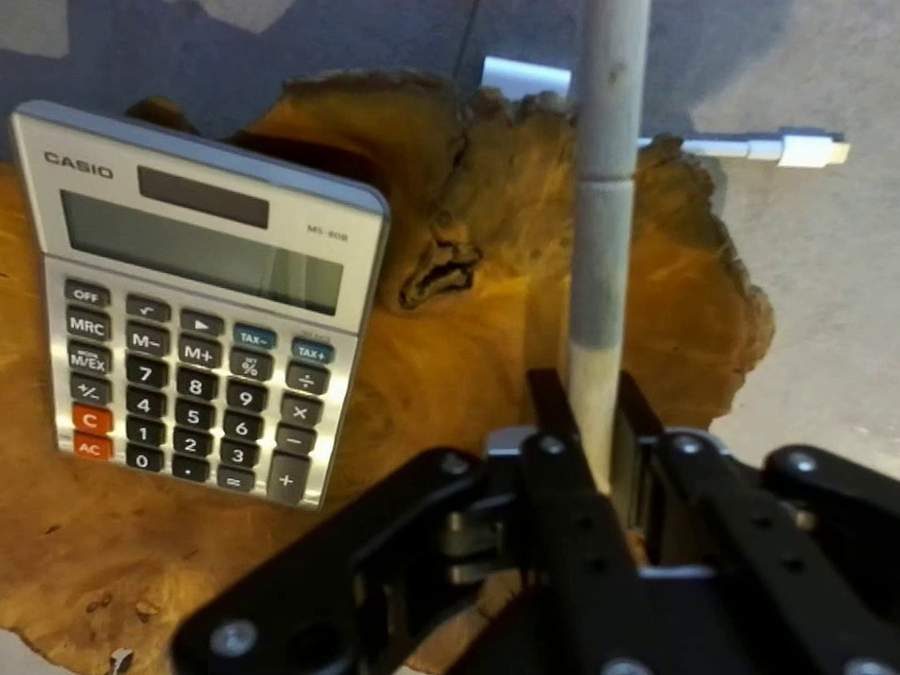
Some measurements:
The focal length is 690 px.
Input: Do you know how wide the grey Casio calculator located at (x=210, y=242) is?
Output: About 9.9cm
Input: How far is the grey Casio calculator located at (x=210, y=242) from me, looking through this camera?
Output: About 19.9cm
